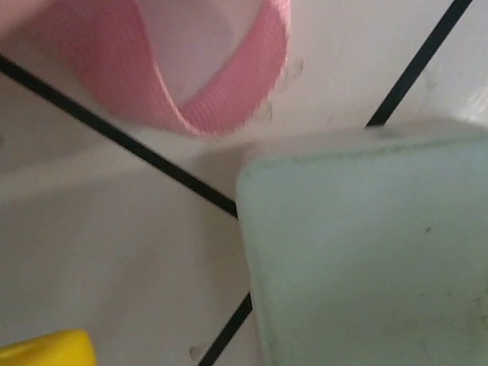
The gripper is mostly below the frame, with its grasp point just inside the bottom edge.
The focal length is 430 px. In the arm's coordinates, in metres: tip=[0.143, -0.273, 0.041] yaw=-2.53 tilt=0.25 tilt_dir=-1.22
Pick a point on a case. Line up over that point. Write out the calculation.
Case: pixel (386, 269)
Going straight down, the gripper lands at: (300, 331)
Offset right in the image ≈ 0.020 m
Offset up in the image ≈ 0.015 m
Image right, in the arm's axes = (cos(yaw), sin(yaw)) = (cos(-2.53), sin(-2.53)) = (-0.819, -0.574)
Image up, in the arm's axes = (-sin(yaw), cos(yaw)) = (0.574, -0.819)
Move = offset right × image right + offset up × image up = 0.020 × (-0.819, -0.574) + 0.015 × (0.574, -0.819) = (-0.008, -0.024) m
Target = tip + move = (0.143, -0.273) + (-0.008, -0.024) = (0.135, -0.297) m
Distance to move = √((-0.008)² + (-0.024)²) = 0.025 m
Lined up before the move (within 0.02 m)? 0.025 ≥ 0.02, so no
